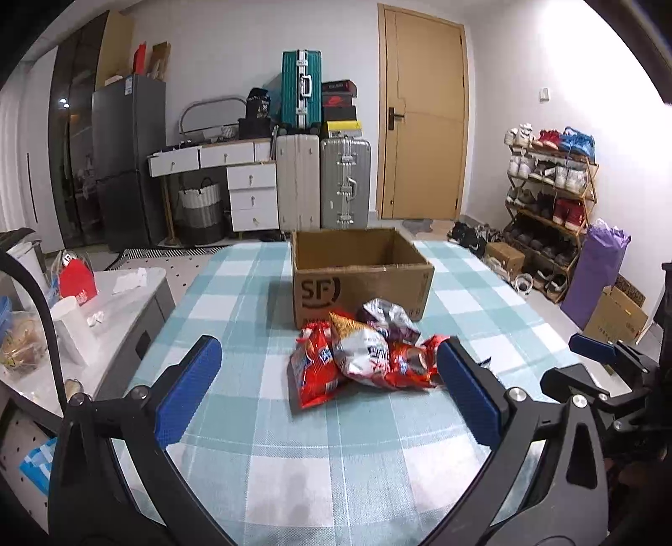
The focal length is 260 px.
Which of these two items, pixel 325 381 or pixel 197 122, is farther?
pixel 197 122

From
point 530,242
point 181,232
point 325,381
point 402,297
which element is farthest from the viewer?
point 181,232

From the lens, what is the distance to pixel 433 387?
373 millimetres

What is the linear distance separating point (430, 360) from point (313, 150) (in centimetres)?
191.6

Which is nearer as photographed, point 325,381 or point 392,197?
point 325,381

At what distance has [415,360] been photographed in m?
0.379

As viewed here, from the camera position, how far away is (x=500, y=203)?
225.1cm

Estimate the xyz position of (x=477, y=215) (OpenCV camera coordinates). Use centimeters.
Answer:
(175.3, -58.9, 267.2)

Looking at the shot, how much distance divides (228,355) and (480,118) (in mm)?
3373

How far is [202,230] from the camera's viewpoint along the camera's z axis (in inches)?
86.36

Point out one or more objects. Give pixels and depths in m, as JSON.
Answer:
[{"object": "open brown cardboard box", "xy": [361, 277], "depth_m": 0.473}, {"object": "tan wooden door", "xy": [424, 114], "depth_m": 2.389}, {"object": "silver-and-purple bag", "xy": [389, 319], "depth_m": 0.425}, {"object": "worktop", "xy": [336, 483], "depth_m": 0.237}]

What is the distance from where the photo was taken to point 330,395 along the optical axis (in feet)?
1.161

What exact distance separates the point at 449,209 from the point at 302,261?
2778mm

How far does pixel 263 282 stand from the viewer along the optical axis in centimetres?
67.0

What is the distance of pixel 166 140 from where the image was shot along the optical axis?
2.132 m

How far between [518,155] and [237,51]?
2913mm

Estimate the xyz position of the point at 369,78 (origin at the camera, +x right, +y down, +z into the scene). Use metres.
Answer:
(0.418, -1.958, 2.171)

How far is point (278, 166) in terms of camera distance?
199.4 cm
